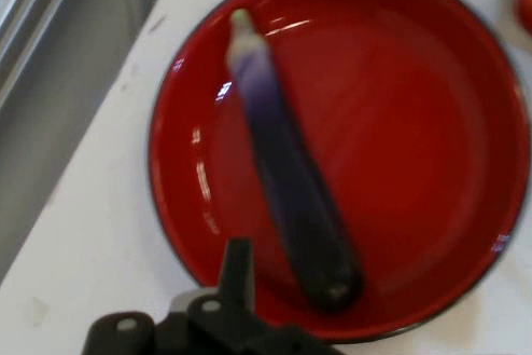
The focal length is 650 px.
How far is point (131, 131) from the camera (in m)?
0.484
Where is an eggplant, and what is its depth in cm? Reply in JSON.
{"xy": [292, 174], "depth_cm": 40.6}
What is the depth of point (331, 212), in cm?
39.6
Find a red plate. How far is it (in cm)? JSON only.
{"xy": [436, 119], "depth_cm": 42.0}
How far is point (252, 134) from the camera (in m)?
0.429
